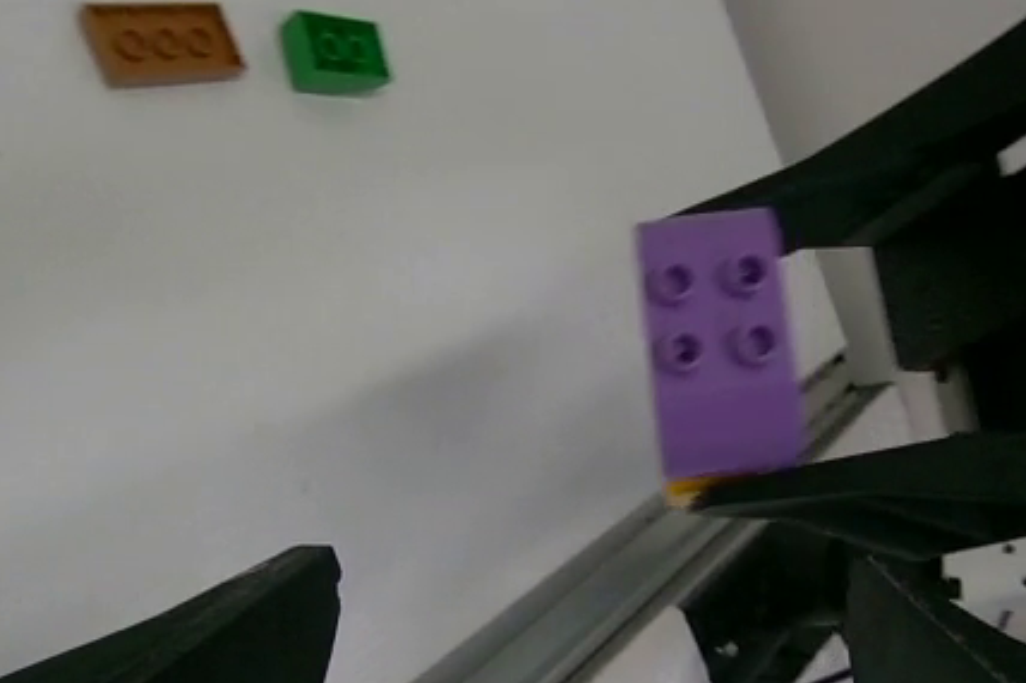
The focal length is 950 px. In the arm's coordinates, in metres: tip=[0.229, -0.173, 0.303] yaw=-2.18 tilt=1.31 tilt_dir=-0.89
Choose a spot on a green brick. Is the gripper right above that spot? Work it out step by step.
Green brick: at (332, 51)
Spot straight below the gripper: (21, 670)
Gap right in the picture ≈ 0.075 m
Gap up in the picture ≈ 0.307 m
Picture right, in the arm's axes = (cos(yaw), sin(yaw)) = (cos(-2.18), sin(-2.18)) = (-0.572, -0.820)
Picture up, in the arm's axes = (-sin(yaw), cos(yaw)) = (0.820, -0.572)
Move = gap right * picture right + gap up * picture up = 0.075 * (-0.572, -0.820) + 0.307 * (0.820, -0.572) = (0.209, -0.237) m
Goal = tip + move = (0.229, -0.173) + (0.209, -0.237) = (0.438, -0.410) m
Distance to move = sqrt(0.209^2 + (-0.237)^2) = 0.316 m
Lined up (within 0.02 m)? 0.316 >= 0.02, so no
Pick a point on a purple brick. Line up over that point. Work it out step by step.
Purple brick: at (710, 276)
Spot straight below the gripper: (21, 670)
Gap right in the picture ≈ 0.045 m
Gap up in the picture ≈ 0.074 m
Picture right, in the arm's axes = (cos(yaw), sin(yaw)) = (cos(-2.18), sin(-2.18)) = (-0.572, -0.820)
Picture up, in the arm's axes = (-sin(yaw), cos(yaw)) = (0.820, -0.572)
Move = gap right * picture right + gap up * picture up = 0.045 * (-0.572, -0.820) + 0.074 * (0.820, -0.572) = (0.035, -0.079) m
Goal = tip + move = (0.229, -0.173) + (0.035, -0.079) = (0.264, -0.252) m
Distance to move = sqrt(0.035^2 + (-0.079)^2) = 0.086 m
Lined up already (within 0.02 m)? 0.086 >= 0.02, so no
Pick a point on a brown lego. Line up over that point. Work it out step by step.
Brown lego: at (147, 44)
Spot straight below the gripper: (21, 670)
Gap right in the picture ≈ -0.005 m (as if seen from straight overhead; perspective puts the point's pixel right of the landing spot)
Gap up in the picture ≈ 0.265 m
Picture right, in the arm's axes = (cos(yaw), sin(yaw)) = (cos(-2.18), sin(-2.18)) = (-0.572, -0.820)
Picture up, in the arm's axes = (-sin(yaw), cos(yaw)) = (0.820, -0.572)
Move = gap right * picture right + gap up * picture up = -0.005 * (-0.572, -0.820) + 0.265 * (0.820, -0.572) = (0.220, -0.147) m
Goal = tip + move = (0.229, -0.173) + (0.220, -0.147) = (0.449, -0.320) m
Distance to move = sqrt(0.220^2 + (-0.147)^2) = 0.265 m
Lined up already (within 0.02 m)? 0.265 >= 0.02, so no
